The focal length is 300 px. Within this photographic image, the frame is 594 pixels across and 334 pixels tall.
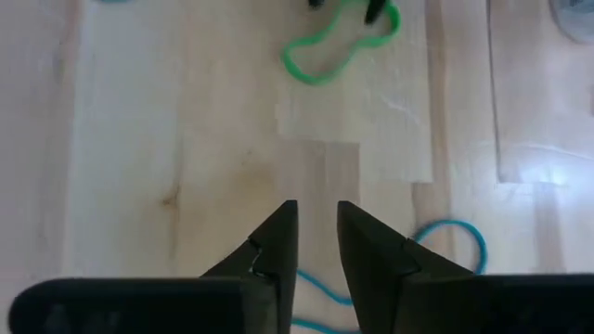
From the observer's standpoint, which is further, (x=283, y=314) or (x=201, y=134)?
(x=201, y=134)

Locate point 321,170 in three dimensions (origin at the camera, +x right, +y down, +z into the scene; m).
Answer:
(0.014, 0.002, 0.152)

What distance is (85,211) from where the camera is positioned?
0.420ft

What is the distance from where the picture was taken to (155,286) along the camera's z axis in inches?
1.33

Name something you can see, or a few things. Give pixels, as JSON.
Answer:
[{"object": "teal rubber band", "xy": [482, 248]}]

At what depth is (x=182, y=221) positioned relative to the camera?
136 millimetres

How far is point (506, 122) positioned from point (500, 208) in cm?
5.2

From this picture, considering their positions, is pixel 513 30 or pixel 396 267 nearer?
pixel 396 267

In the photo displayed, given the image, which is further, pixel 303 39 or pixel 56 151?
pixel 303 39

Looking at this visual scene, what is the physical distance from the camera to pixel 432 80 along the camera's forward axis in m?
0.172

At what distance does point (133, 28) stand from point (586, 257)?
0.932ft

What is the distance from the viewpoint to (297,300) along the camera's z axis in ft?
0.471

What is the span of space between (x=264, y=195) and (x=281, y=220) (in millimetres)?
60

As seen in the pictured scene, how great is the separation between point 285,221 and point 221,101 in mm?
82

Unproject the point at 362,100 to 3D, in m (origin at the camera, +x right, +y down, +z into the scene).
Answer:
(0.036, -0.035, 0.161)

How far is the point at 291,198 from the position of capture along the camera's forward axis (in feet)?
0.485

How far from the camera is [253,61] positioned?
0.493 feet

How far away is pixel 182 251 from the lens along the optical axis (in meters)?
0.135
